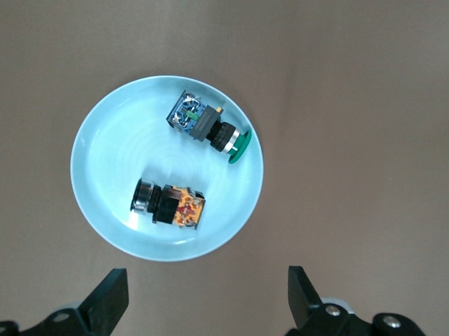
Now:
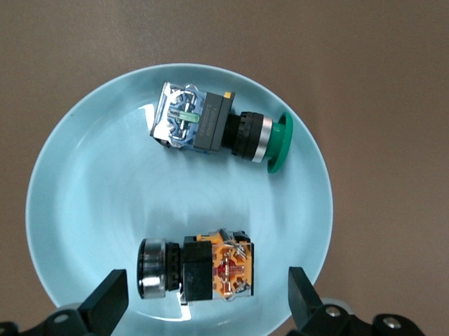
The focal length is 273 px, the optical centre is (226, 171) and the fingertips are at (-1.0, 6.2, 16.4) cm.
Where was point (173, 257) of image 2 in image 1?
[156, 193]
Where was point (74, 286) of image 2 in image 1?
[88, 194]
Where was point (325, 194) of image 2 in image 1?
[256, 187]
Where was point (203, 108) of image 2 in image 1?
[202, 113]
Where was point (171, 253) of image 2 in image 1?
[156, 191]
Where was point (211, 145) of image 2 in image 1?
[199, 136]
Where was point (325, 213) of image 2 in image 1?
[253, 198]
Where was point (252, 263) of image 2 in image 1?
[201, 211]
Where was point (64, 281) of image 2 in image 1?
[83, 190]
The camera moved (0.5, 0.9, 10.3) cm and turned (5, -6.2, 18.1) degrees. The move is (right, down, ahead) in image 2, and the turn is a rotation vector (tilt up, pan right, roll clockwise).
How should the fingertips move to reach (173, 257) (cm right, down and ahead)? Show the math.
Same point in image 1: (156, 193)
Lens distortion: small
With the camera's turn undone = (156, 193) rotated by (-5, 6.2, -18.1) degrees = (199, 232)
Parallax in x = 199 - 173 = 26 px
Pixels from centre = 199 - 226 = -27 px
Depth = (focal length * move right - pixels from centre * move ahead) / parallax = (273 * 0.5 - (-27) * 10.3) / 26 = (136.5 - (-278.1)) / 26 = 414.6 / 26 = 15.9 cm
Right of the camera = (x - centre x) * depth / focal length = (173 - 226) * 15.9 / 273 = -3.1 cm
Down from the camera = (y - centre y) * depth / focal length = (257 - 171) * 15.9 / 273 = 5.0 cm
From the fingertips = (right, down, depth) - fingertips = (-3.1, 5.0, 15.9) - (-1.0, 6.2, 16.4) = (-2.1, -1.2, -0.5) cm
Between the fingers? maybe
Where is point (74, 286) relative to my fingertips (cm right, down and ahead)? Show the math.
Same point in image 1: (88, 194)
Lens distortion: small
With the camera's turn undone = (88, 194) rotated by (-5, 6.2, -18.1) degrees = (138, 253)
Parallax in x = 138 - 74 = 64 px
Pixels from centre = 138 - 226 = -88 px
Depth = (focal length * move right - pixels from centre * move ahead) / parallax = (273 * 0.5 - (-88) * 10.3) / 64 = (136.5 - (-906.4)) / 64 = 1042.9 / 64 = 16.3 cm
Right of the camera ~ -9.3 cm
Down from the camera ~ 7.0 cm
From the fingertips = (right, down, depth) - fingertips = (-9.3, 7.0, 16.3) - (-1.0, 6.2, 16.4) = (-8.3, 0.8, -0.1) cm
Between the fingers? no
